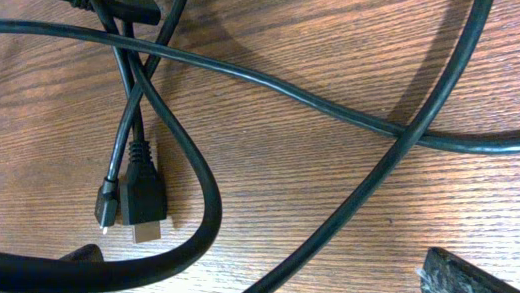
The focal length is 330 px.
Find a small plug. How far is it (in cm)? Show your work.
Location: (105, 210)
Opposite edges: (106, 179), (106, 230)
Span in the image = 230 − 179 = 51 px
Real span ≈ 2.9 cm
Distance from the camera = focal length × real span / span in the image = 330 × 2.9 / 51 = 18.8 cm
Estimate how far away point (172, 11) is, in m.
0.164
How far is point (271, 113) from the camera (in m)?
0.150
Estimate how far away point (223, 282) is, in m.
0.161
